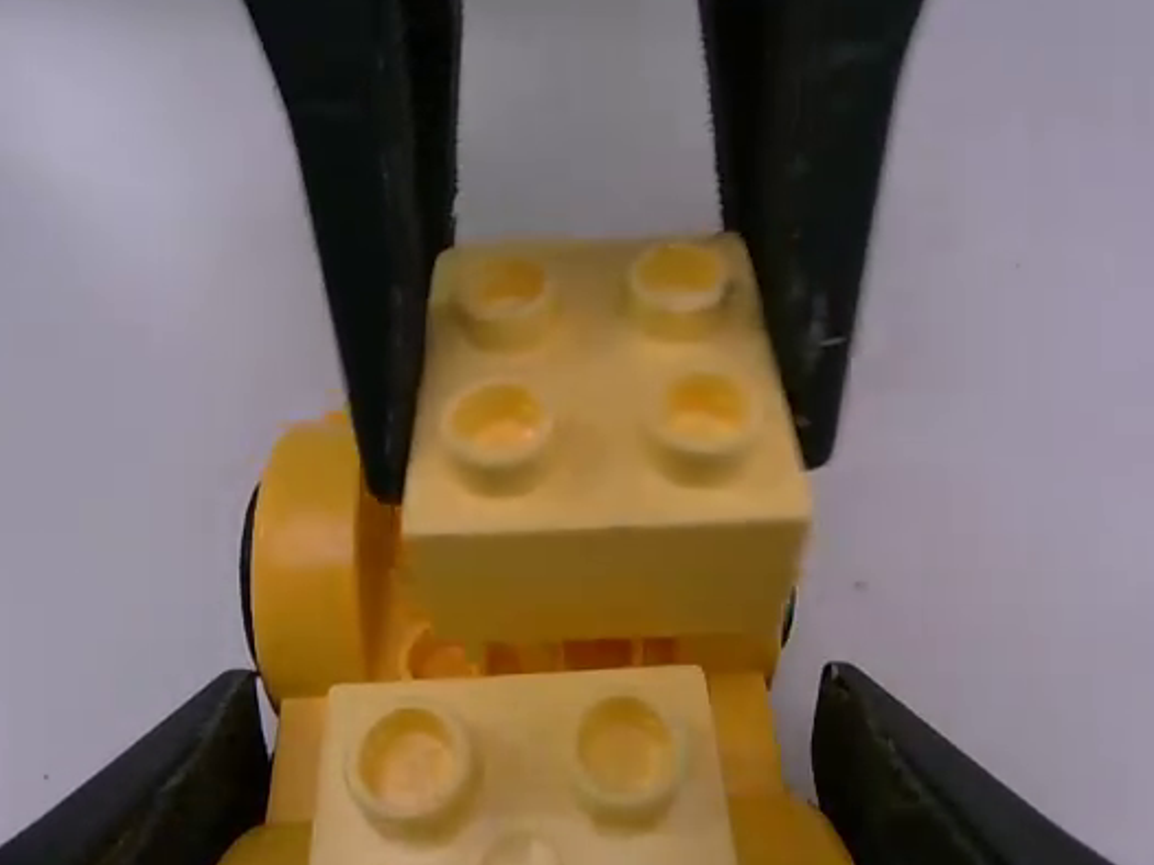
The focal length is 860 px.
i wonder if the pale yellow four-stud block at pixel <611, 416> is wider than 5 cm no
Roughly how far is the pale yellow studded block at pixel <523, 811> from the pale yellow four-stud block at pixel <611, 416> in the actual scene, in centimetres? They're about 3.2 cm apart.
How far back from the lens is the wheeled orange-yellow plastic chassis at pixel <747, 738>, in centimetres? The wheeled orange-yellow plastic chassis at pixel <747, 738> sits about 8.3 cm away.
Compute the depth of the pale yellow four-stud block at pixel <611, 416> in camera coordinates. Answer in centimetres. It's 7.5 cm away.
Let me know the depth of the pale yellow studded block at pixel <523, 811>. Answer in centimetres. That's 6.5 cm.
